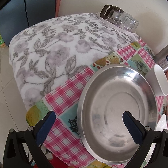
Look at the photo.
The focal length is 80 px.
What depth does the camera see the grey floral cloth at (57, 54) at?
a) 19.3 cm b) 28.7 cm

a)

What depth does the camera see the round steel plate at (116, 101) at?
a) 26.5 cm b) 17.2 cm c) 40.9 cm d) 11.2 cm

b)

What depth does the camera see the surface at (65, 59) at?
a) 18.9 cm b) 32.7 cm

a)

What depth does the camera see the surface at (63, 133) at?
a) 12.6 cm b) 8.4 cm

a)

